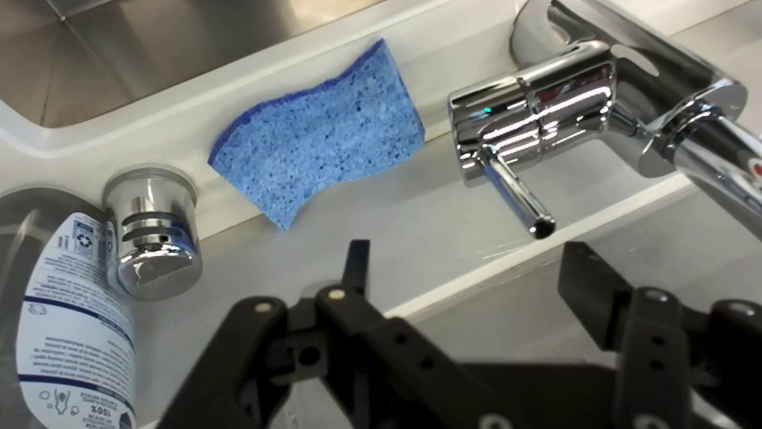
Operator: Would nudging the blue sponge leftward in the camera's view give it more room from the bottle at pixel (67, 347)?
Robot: No.
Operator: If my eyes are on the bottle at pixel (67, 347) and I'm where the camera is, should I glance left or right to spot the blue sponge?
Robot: Right.
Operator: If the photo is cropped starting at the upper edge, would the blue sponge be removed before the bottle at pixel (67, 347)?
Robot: Yes.
